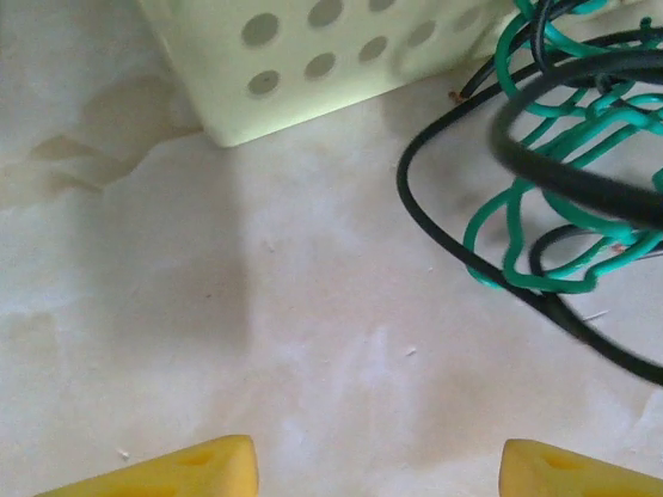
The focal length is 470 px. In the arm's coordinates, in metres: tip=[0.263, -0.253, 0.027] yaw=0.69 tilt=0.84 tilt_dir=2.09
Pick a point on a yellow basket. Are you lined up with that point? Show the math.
Yellow basket: at (264, 66)
Spot straight below the gripper: (366, 463)
Gap right in the image ≈ -0.029 m
Gap up in the image ≈ 0.081 m
Image right, in the arm's axes = (cos(yaw), sin(yaw)) = (cos(0.69), sin(0.69)) = (0.771, 0.637)
Image up, in the arm's axes = (-sin(yaw), cos(yaw)) = (-0.637, 0.771)
Move = gap right · image right + gap up · image up = -0.029 · (0.771, 0.637) + 0.081 · (-0.637, 0.771) = (-0.074, 0.044) m
Goal = tip + move = (0.263, -0.253) + (-0.074, 0.044) = (0.189, -0.209) m
Distance to move = √((-0.074)² + 0.044²) = 0.086 m
Lined up (within 0.02 m)? 0.086 ≥ 0.02, so no
